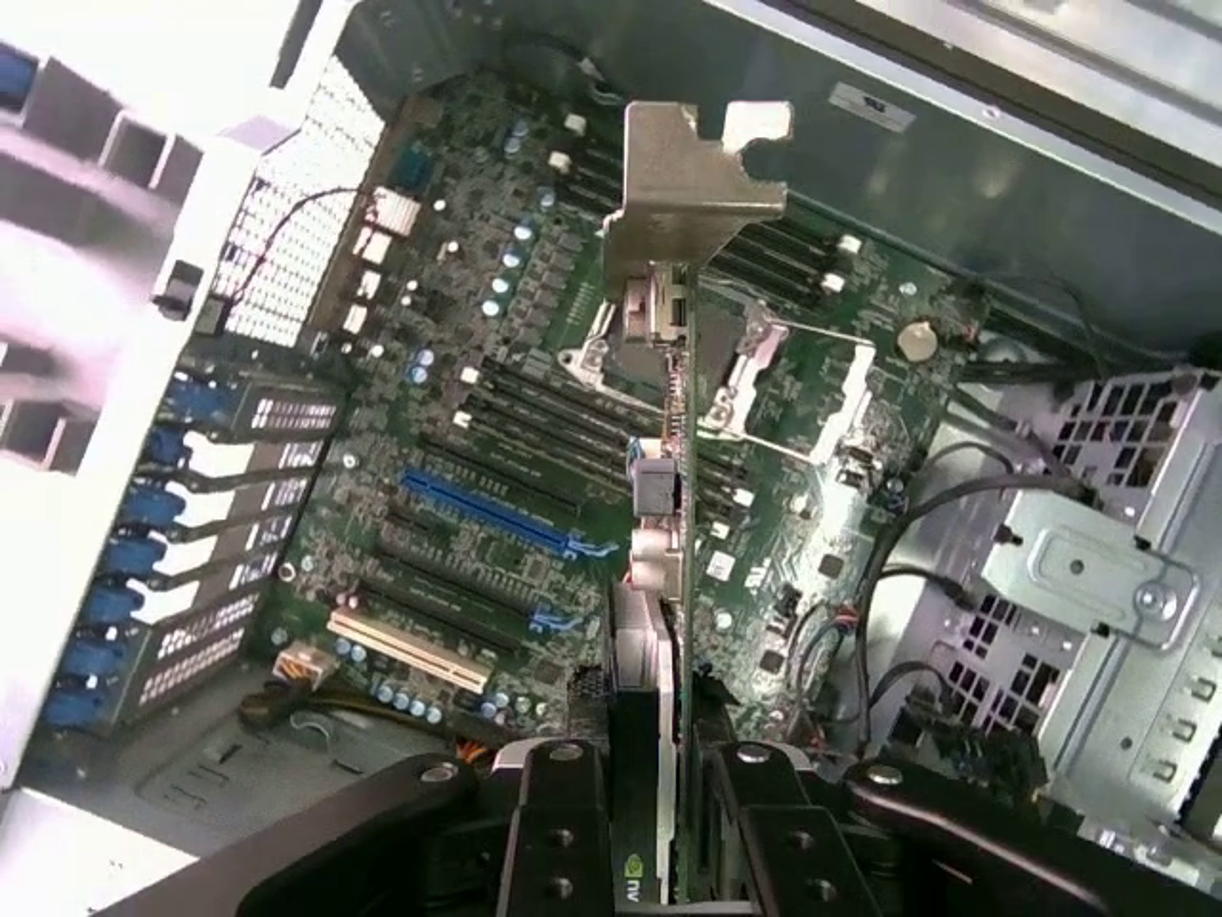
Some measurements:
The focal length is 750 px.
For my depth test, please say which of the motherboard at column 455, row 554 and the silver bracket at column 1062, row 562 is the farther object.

motherboard

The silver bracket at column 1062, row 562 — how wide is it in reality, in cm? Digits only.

5

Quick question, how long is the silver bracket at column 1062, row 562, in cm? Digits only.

9

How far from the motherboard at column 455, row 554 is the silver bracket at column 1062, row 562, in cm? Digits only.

28

